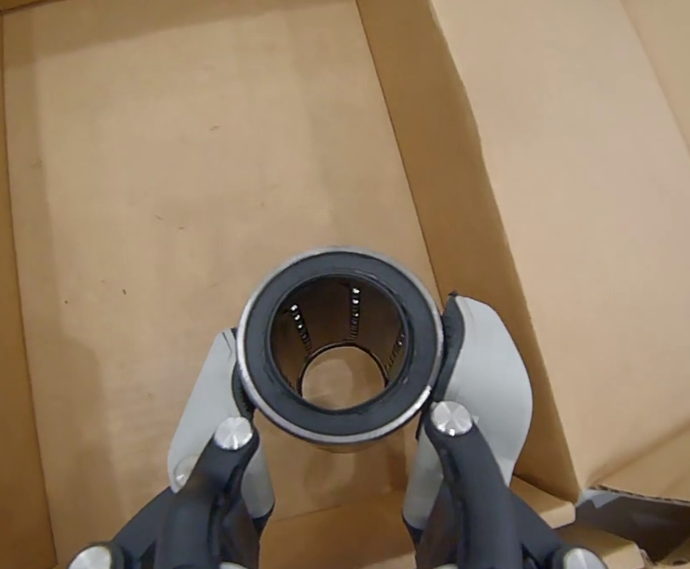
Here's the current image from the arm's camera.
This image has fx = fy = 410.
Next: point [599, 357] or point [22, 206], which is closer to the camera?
point [599, 357]
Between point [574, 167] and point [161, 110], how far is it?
8.2 inches
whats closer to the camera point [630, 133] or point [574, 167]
point [574, 167]
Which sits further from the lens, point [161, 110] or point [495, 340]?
point [161, 110]
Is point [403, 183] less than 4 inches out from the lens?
no
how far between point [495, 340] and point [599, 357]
2.7 inches
